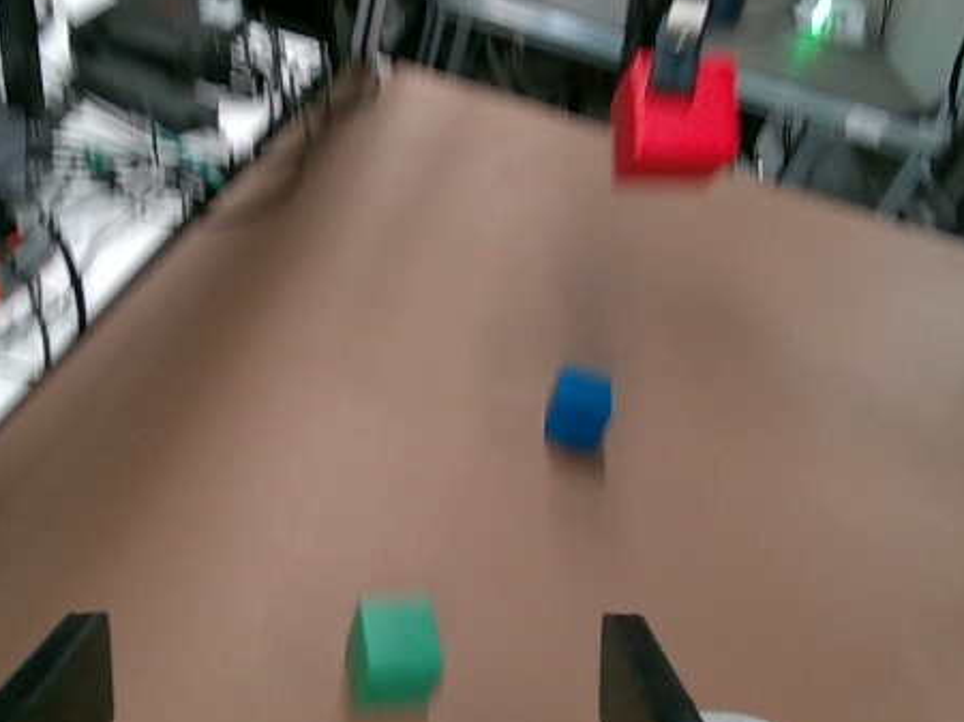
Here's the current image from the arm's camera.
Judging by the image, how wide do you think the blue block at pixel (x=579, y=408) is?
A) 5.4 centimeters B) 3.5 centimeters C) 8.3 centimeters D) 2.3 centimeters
A) 5.4 centimeters

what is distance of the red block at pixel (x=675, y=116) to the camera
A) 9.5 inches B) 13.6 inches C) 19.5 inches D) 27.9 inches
B) 13.6 inches

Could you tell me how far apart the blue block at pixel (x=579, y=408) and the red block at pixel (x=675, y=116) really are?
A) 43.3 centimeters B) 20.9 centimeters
A) 43.3 centimeters

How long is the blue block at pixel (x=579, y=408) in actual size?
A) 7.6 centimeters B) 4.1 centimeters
A) 7.6 centimeters

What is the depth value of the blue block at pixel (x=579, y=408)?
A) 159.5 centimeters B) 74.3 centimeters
B) 74.3 centimeters

